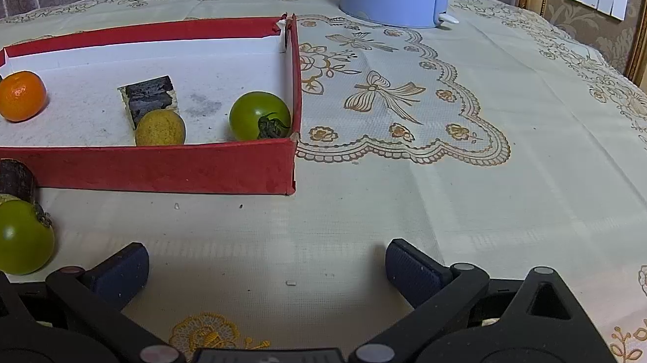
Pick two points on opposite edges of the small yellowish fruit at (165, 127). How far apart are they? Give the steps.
True span ≈ 2.8 cm
Opposite edges: (136, 127), (185, 127)
Span in the image = 185 - 136 = 49 px
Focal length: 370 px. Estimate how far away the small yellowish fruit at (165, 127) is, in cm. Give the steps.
Depth = focal length · true span / span in the image = 370 · 2.8 / 49 = 21.1 cm
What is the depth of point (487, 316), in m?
0.08
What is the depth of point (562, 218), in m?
0.16
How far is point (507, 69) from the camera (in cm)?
32.6
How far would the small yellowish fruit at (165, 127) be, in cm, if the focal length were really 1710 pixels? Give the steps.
Depth = focal length · true span / span in the image = 1710 · 2.8 / 49 = 97.7 cm
